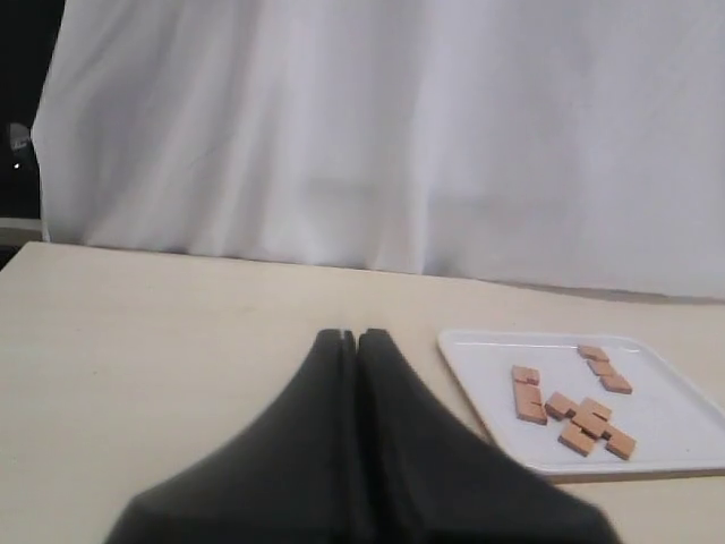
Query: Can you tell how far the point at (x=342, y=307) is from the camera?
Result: 631 mm
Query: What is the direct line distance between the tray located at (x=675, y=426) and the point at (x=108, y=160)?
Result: 658 mm
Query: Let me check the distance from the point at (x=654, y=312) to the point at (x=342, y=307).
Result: 436 mm
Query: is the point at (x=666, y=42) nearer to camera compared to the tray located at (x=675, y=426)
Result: Nope
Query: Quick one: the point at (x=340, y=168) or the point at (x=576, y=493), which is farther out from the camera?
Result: The point at (x=340, y=168)
